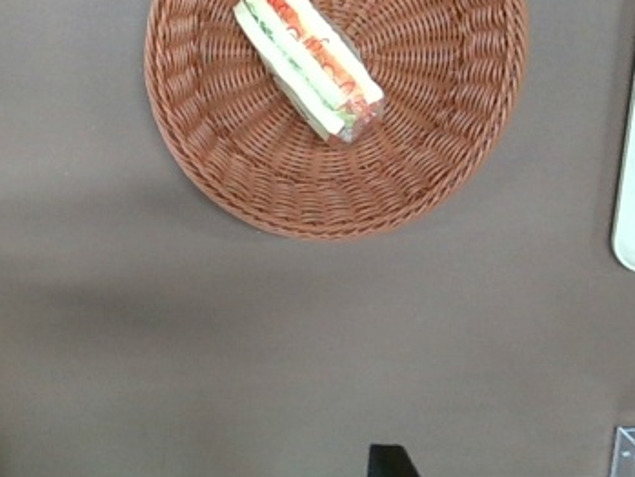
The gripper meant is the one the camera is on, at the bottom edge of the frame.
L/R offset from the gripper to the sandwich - 8.0 centimeters right
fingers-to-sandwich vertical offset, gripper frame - 11.8 centimeters up
